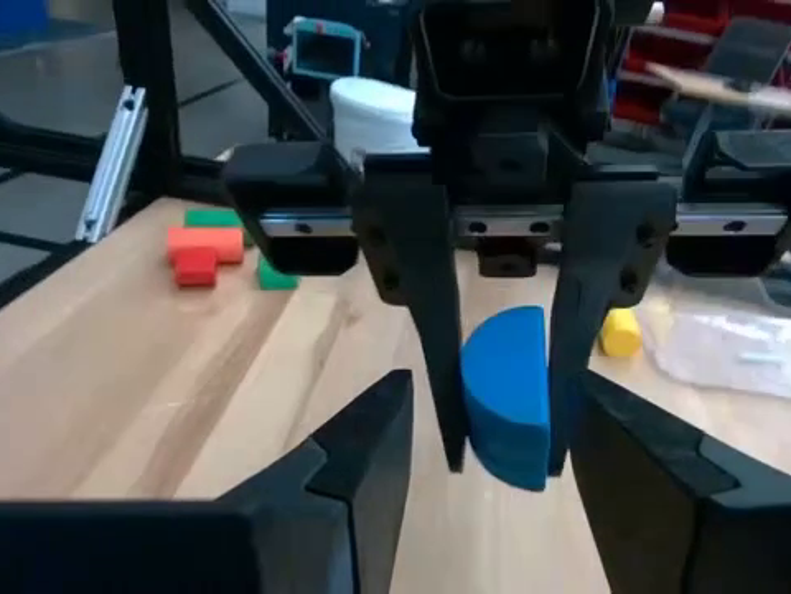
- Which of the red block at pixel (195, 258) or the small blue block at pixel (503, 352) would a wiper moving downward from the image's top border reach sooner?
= the red block
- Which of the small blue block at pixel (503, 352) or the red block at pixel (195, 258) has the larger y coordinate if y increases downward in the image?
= the small blue block
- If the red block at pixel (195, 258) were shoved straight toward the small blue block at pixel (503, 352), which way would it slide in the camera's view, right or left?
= right
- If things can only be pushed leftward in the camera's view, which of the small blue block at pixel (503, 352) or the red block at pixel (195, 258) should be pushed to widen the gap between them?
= the red block
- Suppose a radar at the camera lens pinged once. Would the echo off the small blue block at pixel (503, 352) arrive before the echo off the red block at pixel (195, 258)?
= yes
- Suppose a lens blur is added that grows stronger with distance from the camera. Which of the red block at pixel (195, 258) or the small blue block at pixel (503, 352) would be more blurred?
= the red block
